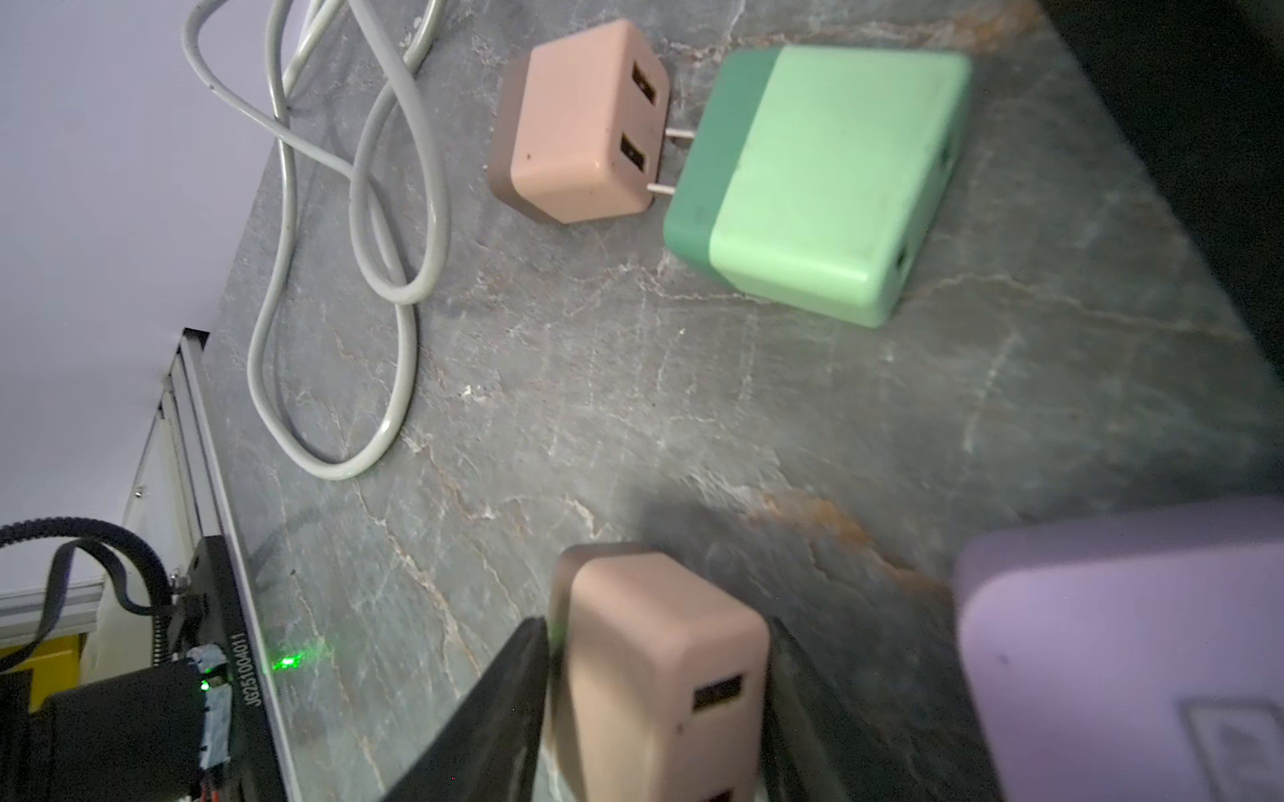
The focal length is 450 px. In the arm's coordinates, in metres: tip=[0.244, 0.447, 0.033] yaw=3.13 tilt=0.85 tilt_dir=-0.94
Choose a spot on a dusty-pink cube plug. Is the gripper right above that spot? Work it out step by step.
Dusty-pink cube plug: pixel (661, 680)
Where the gripper would land: (642, 644)
Offset right in the image ≈ 0.017 m
Offset up in the image ≈ 0.003 m
Image right, in the arm's axes = (cos(yaw), sin(yaw)) = (cos(3.13), sin(3.13)) = (-1.000, 0.012)
Image up, in the arm's axes = (-sin(yaw), cos(yaw)) = (-0.012, -1.000)
Move = offset right * image right + offset up * image up = 0.017 * (-1.000, 0.012) + 0.003 * (-0.012, -1.000) = (-0.017, -0.003) m
New position = tip + move = (0.244, 0.447) + (-0.017, -0.003) = (0.227, 0.444) m
Distance to move = sqrt((-0.017)^2 + (-0.003)^2) = 0.017 m
Lined up (within 0.02 m)? 0.017 < 0.02, so yes
